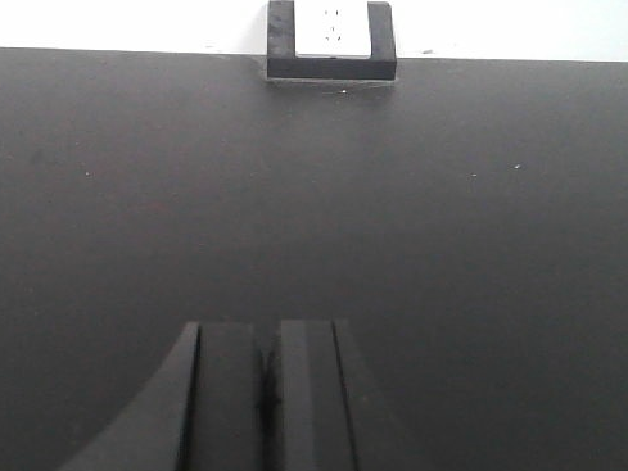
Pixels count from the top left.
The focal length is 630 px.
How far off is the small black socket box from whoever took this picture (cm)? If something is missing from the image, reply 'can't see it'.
About 70.6 centimeters
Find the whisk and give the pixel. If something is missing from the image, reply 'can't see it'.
can't see it
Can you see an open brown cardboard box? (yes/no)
No
